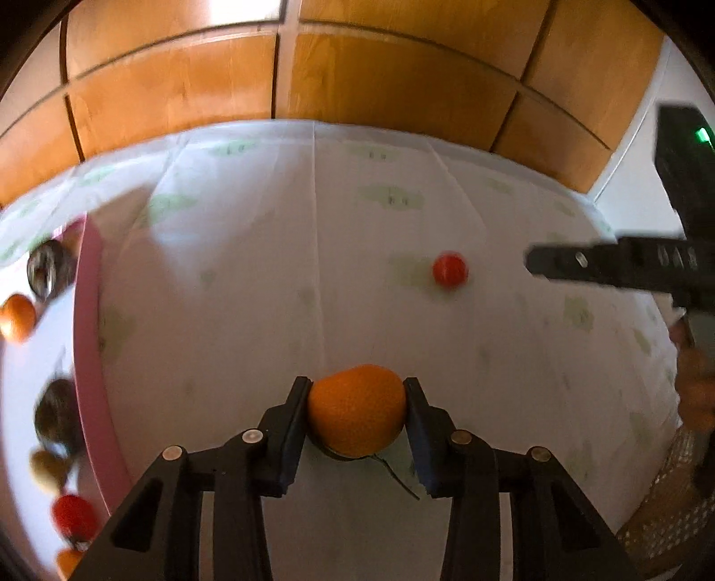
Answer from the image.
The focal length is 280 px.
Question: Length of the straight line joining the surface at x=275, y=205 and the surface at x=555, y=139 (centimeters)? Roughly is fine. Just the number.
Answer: 57

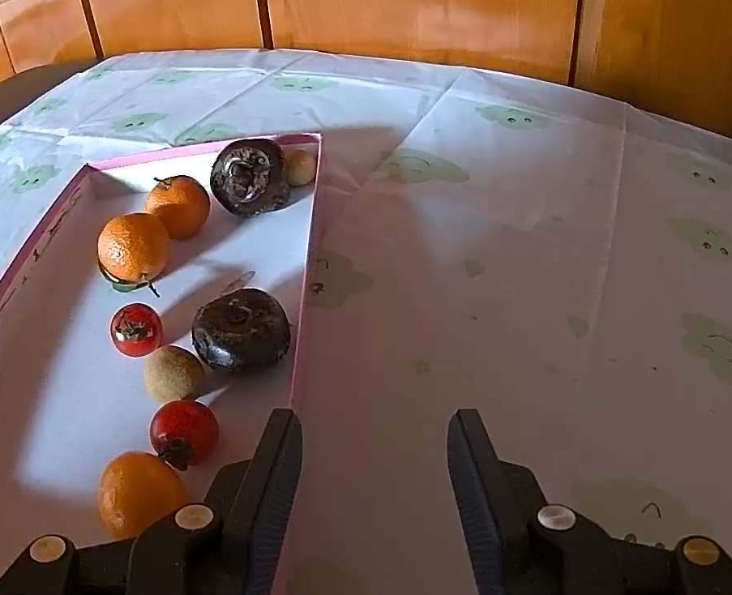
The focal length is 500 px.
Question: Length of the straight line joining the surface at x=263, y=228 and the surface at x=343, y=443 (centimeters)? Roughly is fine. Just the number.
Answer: 15

